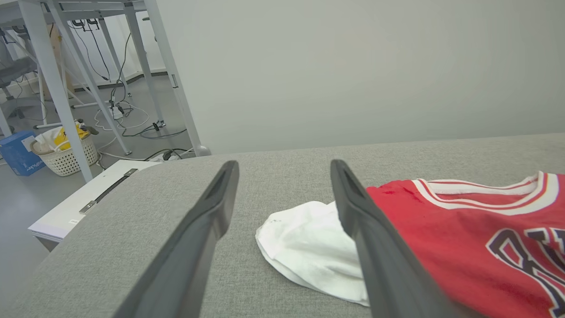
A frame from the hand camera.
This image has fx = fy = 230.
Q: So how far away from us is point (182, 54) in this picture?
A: It's roughly 0.533 metres from the lens.
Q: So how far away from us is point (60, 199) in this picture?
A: It's roughly 0.942 metres from the lens.
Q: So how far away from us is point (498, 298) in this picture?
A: It's roughly 0.148 metres from the lens.
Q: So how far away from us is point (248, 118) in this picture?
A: It's roughly 0.617 metres from the lens.
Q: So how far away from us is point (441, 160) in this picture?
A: It's roughly 0.324 metres from the lens.
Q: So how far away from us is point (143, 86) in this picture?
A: It's roughly 2.449 metres from the lens.
